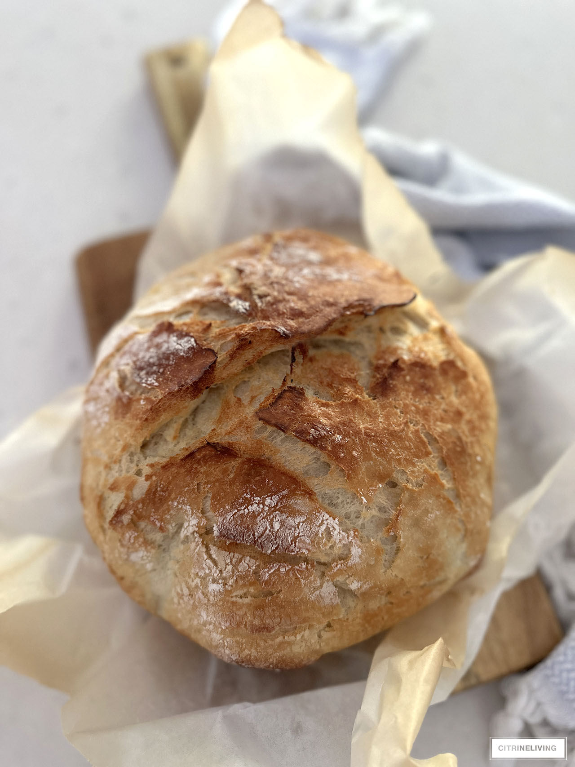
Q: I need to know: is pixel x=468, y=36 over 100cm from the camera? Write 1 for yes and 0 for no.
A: 0
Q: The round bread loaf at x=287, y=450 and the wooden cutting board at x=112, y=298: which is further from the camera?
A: the wooden cutting board
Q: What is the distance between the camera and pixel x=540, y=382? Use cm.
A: about 53.9cm
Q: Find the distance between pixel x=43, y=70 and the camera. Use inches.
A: about 27.2in
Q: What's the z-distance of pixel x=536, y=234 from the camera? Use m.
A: about 0.592m
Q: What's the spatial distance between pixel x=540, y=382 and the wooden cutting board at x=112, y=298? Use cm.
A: about 25.2cm
